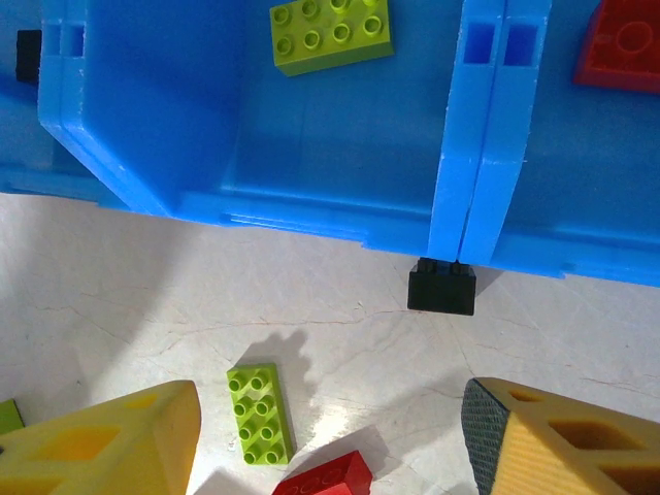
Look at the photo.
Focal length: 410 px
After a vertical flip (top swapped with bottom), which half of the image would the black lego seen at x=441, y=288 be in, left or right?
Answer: right
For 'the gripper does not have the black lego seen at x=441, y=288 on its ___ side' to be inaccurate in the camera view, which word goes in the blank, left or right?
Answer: right
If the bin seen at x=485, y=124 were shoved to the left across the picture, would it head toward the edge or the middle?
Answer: the middle
